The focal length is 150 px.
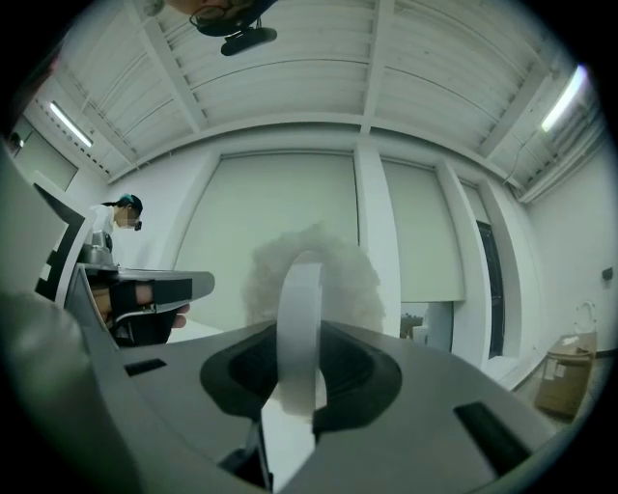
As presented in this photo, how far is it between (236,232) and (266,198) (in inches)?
16.03

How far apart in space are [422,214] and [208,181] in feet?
7.43

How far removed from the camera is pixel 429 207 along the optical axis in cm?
121.1

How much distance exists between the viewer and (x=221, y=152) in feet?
4.82

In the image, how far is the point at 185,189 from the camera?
1119 millimetres

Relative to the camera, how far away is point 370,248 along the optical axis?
924 millimetres

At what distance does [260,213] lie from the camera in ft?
3.92

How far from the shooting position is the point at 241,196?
4.169 feet

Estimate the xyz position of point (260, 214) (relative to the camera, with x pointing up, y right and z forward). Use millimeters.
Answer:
(294, -395, 1192)

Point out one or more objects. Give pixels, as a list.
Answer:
- duster [350, 286]

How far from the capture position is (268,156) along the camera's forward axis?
1485 mm

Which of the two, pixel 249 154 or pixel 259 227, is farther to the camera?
pixel 249 154

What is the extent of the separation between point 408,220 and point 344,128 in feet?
4.07

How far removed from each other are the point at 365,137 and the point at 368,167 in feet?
1.61

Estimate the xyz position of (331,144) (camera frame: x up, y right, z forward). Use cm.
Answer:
(116.1, 27.8, 139.4)

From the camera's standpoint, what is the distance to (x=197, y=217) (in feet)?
3.92

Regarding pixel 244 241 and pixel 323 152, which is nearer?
pixel 244 241
